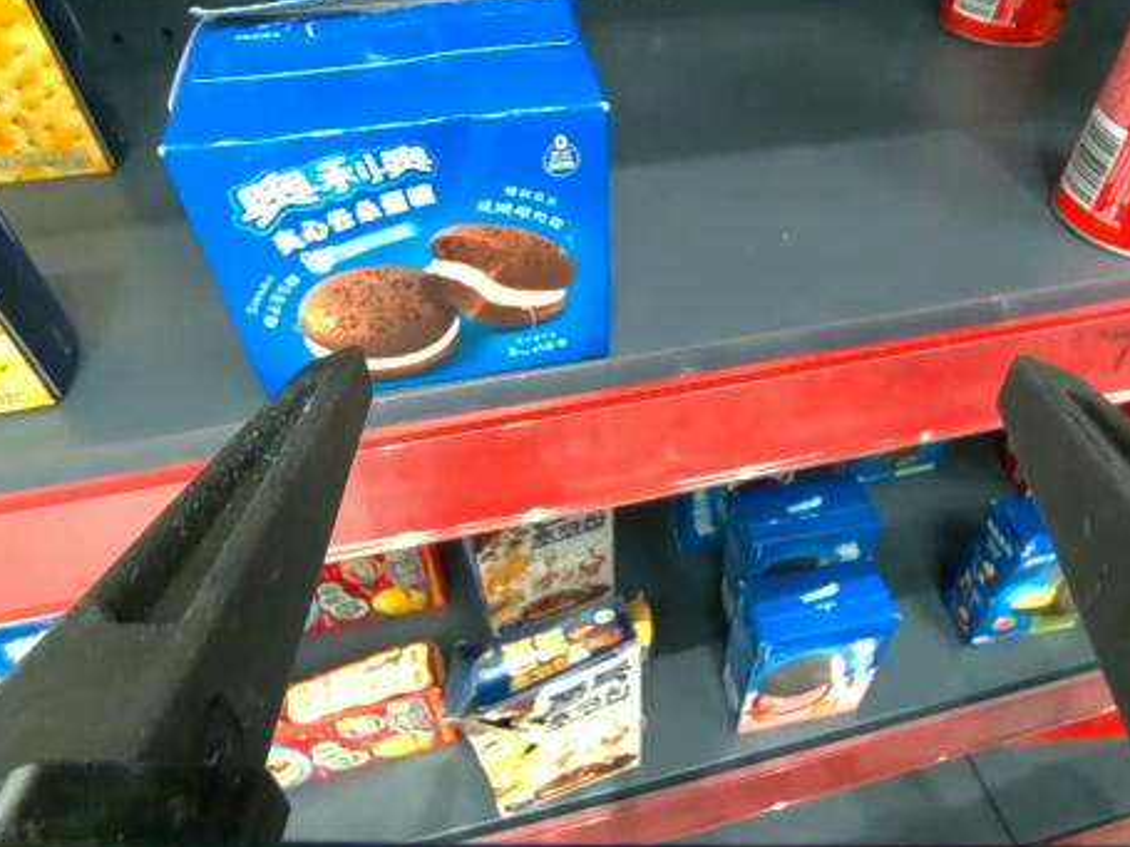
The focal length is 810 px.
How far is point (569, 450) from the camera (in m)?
0.27
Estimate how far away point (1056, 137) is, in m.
0.38
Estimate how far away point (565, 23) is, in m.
0.24
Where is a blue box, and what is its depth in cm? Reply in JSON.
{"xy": [386, 140], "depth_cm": 20.3}
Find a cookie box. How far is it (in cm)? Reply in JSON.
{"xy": [363, 711], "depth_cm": 53.5}
